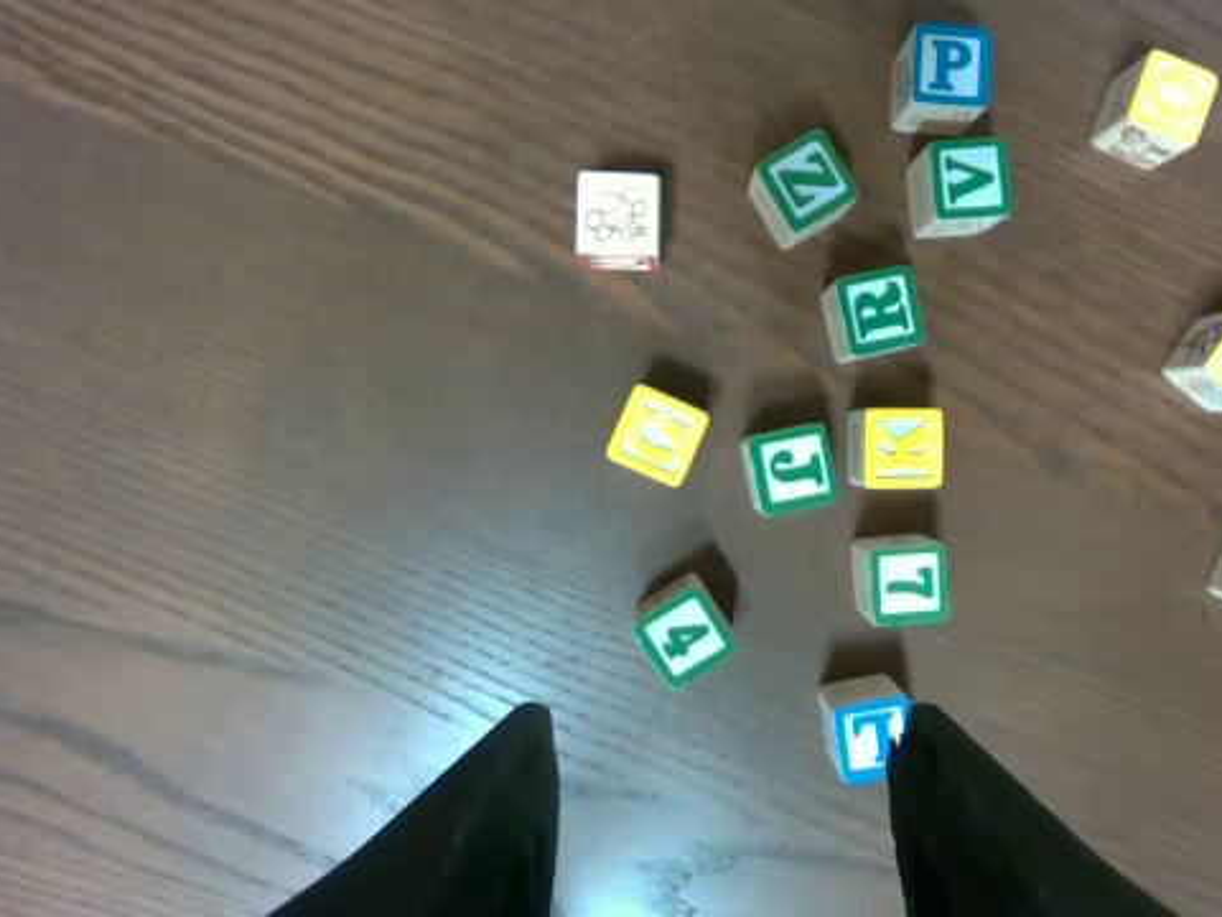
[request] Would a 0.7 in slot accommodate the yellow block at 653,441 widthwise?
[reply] no
